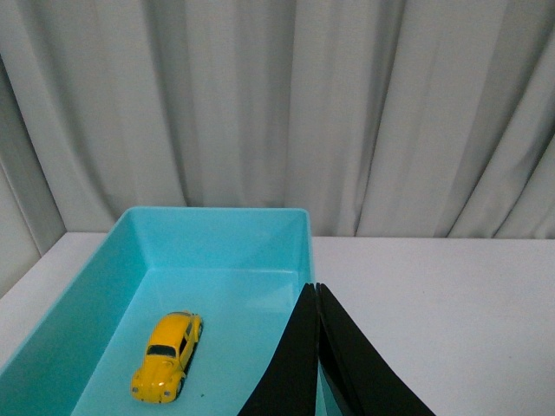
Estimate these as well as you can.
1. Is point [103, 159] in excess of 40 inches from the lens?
no
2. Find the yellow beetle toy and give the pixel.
[166, 354]
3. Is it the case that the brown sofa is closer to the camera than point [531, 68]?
no brown sofa visible
